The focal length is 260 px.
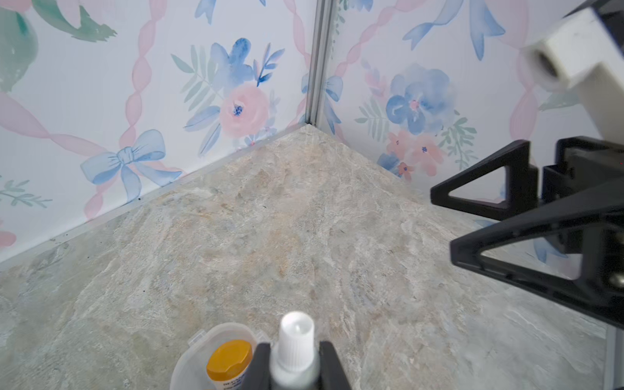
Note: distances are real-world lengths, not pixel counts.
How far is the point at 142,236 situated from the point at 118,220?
0.062 metres

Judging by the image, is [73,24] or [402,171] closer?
[73,24]

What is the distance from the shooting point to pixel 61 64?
33.6 cm

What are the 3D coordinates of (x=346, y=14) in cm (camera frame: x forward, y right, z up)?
(62.3, 7.6, 39.0)

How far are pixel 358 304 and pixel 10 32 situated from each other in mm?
555

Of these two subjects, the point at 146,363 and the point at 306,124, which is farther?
the point at 306,124

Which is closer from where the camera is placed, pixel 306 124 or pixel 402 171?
pixel 402 171

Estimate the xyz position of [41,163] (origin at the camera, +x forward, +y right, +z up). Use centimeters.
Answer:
(36.4, -40.9, 4.5)

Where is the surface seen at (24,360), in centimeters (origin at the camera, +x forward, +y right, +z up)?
(28.2, -35.1, -18.8)

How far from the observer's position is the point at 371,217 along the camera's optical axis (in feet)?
1.722

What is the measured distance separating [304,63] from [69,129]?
0.518 metres

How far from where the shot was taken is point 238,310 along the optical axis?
361mm

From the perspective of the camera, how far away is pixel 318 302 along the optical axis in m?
0.384

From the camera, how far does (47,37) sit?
316 millimetres

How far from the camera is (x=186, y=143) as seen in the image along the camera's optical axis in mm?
533

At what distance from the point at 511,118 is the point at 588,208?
0.460 metres

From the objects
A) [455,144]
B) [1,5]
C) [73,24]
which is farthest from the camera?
[455,144]

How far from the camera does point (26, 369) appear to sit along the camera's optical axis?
276 millimetres

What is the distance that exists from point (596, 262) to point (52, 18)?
1.812 ft

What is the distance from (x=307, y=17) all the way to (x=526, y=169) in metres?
0.577

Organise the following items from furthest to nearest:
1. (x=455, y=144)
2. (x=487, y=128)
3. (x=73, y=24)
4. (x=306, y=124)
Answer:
(x=306, y=124), (x=455, y=144), (x=487, y=128), (x=73, y=24)

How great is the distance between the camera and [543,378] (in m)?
0.357

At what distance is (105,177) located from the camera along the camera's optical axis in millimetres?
440
